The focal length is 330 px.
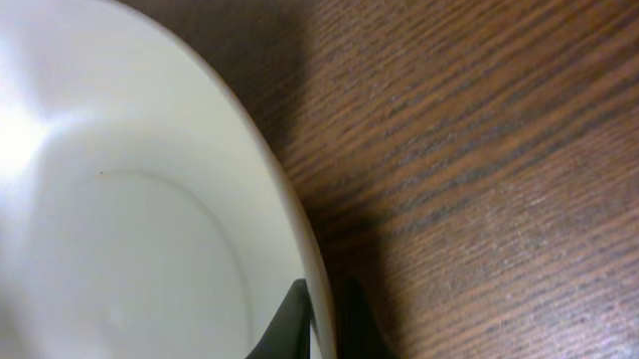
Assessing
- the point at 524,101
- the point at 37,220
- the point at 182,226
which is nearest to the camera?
the point at 524,101

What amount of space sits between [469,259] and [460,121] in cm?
4.1

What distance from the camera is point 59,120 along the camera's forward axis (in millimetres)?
136

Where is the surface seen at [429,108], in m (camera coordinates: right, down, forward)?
(0.034, -0.022, 0.102)

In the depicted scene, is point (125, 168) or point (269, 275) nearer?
point (269, 275)

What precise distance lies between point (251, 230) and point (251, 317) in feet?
0.100

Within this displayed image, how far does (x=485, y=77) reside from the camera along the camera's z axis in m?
0.098

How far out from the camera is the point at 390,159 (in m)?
0.103

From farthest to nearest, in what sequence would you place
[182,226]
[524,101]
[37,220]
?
1. [37,220]
2. [182,226]
3. [524,101]

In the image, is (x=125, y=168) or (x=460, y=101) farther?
(x=125, y=168)

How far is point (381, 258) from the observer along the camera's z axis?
101mm

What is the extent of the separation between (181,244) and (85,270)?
0.166 feet

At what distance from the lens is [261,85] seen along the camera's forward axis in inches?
4.64

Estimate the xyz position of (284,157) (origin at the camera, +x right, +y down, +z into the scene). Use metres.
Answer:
(-0.012, -0.008, 0.113)

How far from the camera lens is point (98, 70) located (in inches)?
4.80

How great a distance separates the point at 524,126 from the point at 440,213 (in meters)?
0.035

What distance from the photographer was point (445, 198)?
0.098 meters

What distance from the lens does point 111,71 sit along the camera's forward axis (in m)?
0.121

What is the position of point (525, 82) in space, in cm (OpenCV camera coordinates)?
(6.1, -2.8, 9.5)

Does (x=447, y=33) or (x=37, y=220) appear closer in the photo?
(x=447, y=33)

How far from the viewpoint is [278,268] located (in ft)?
0.350

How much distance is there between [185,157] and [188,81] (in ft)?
0.088

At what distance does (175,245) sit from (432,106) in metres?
0.104
